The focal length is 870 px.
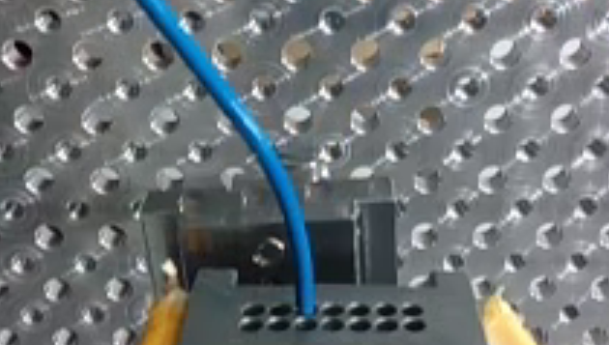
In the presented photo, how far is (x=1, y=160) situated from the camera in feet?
0.888

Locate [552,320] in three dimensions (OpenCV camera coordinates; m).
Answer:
(0.084, 0.050, 0.294)

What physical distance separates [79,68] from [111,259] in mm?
65

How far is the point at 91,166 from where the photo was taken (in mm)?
271

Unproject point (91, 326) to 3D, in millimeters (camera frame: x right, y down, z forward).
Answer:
(-73, 52, 297)

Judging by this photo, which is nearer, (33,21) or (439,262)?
(33,21)

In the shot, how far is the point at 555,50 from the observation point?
25.3 centimetres

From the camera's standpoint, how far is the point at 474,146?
266 millimetres

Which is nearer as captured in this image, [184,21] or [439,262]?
[184,21]

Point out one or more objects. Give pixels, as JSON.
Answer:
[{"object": "blue cable", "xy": [181, 36]}, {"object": "grey connector", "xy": [332, 326]}, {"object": "small metal fixture", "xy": [201, 221]}]

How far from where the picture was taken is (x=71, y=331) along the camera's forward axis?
302 mm

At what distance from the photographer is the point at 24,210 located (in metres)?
0.278

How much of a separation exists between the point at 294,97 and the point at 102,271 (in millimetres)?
88

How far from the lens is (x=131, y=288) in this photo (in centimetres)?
29.1

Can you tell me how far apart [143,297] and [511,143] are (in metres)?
0.130

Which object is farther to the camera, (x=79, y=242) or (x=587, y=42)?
(x=79, y=242)

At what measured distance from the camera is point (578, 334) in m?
0.296

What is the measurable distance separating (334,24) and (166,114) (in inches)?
2.35
